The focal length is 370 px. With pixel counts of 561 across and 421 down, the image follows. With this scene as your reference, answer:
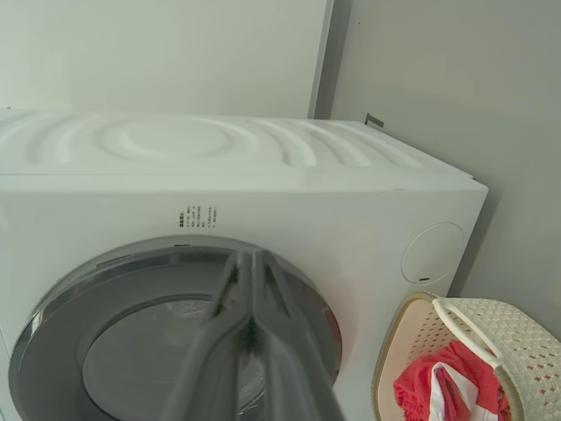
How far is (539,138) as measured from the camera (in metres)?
0.498

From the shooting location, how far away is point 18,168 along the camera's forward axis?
409mm

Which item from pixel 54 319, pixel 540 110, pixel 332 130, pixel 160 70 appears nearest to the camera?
pixel 54 319

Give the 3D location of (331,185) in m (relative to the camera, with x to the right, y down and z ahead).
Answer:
(0.059, -0.030, 0.466)

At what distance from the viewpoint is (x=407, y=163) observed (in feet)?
1.901

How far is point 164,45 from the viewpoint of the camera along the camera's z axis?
2.906 ft

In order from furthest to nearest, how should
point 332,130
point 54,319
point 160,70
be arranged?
point 160,70, point 332,130, point 54,319

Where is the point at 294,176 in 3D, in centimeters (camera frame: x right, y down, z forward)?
(1.5, -4.3, 47.5)

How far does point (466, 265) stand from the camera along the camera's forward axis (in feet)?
1.935

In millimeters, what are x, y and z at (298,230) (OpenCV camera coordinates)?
(22, 24, 480)

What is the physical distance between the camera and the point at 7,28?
2.579 feet

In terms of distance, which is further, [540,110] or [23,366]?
[540,110]

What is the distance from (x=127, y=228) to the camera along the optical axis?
413mm

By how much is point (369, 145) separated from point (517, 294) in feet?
1.009

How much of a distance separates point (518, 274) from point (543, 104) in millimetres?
216

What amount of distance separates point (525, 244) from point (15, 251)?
62.7 centimetres

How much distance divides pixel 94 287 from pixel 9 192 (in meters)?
0.131

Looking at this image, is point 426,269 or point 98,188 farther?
point 426,269

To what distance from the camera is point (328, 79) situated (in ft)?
3.452

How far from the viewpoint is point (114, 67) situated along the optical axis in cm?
87.7

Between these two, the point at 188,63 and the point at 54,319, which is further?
the point at 188,63

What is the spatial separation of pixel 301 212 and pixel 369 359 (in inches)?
11.77

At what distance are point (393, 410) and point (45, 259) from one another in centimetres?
55.6
